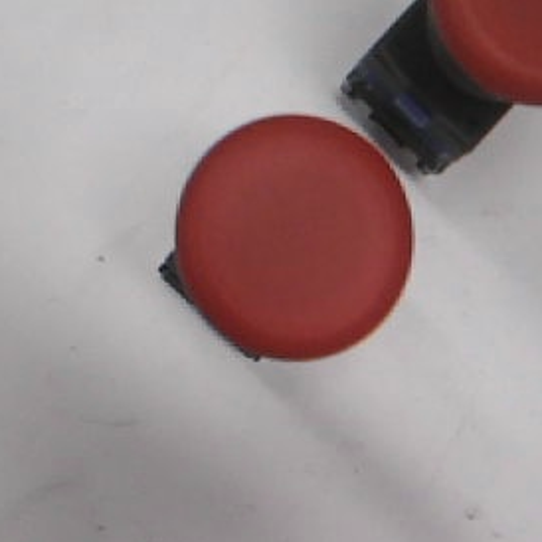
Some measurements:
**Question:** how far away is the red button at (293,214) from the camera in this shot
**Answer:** Close to 152 millimeters.

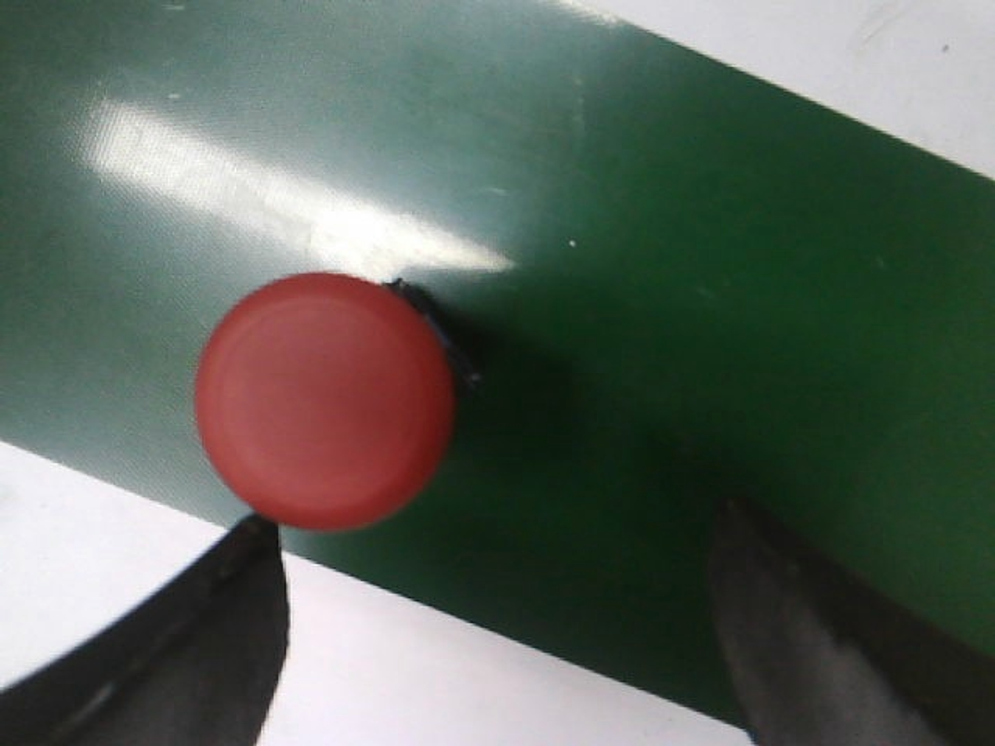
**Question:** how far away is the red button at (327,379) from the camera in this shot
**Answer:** Close to 101 millimeters.

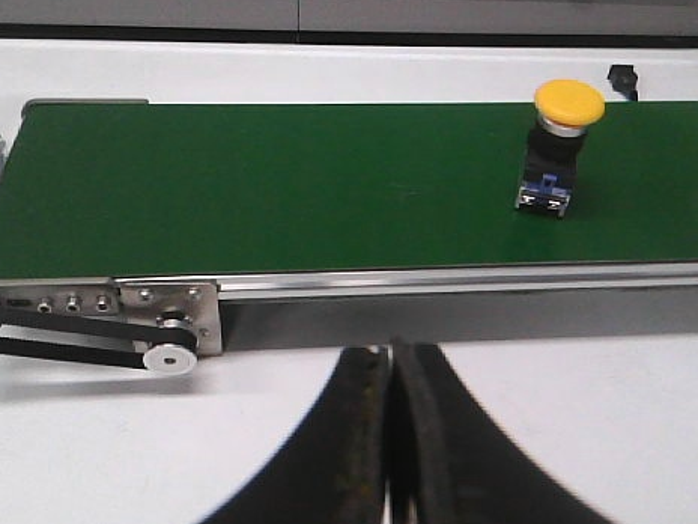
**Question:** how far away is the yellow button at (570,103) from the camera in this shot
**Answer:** Close to 407 millimeters.

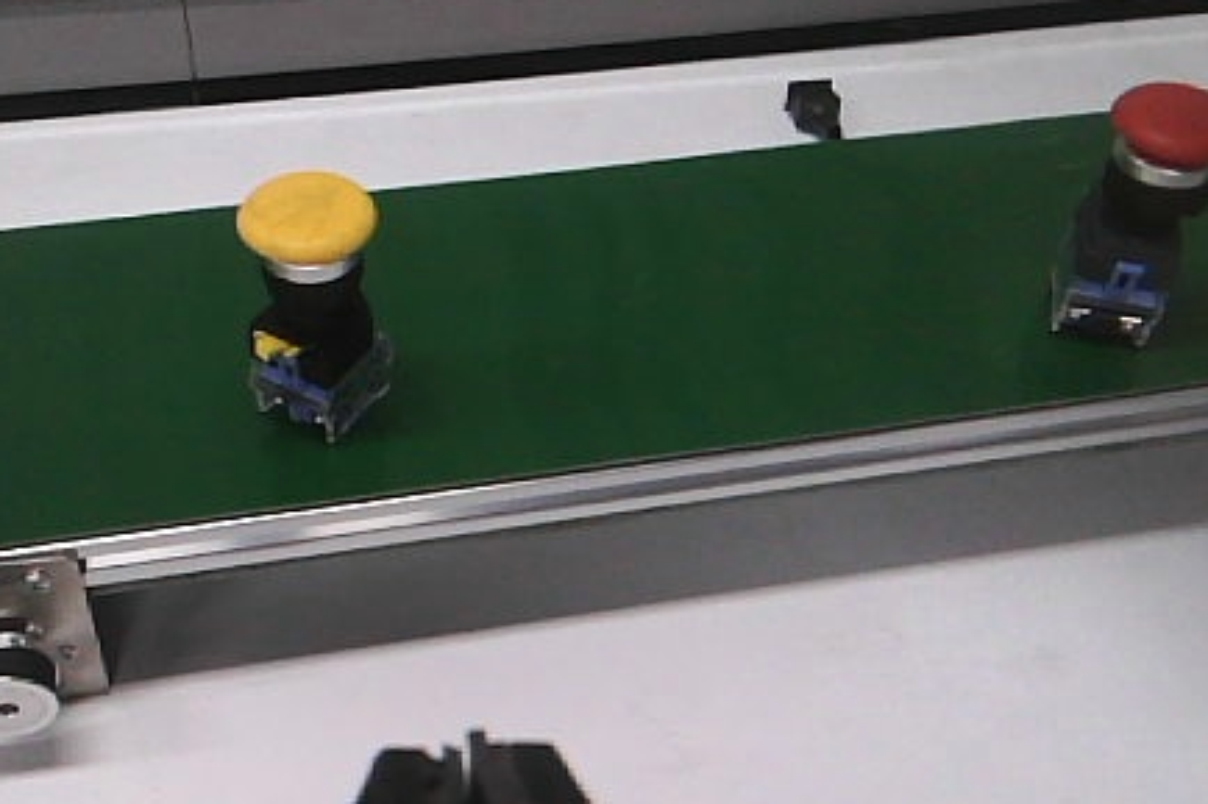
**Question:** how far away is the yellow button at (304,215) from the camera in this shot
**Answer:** Close to 376 millimeters.

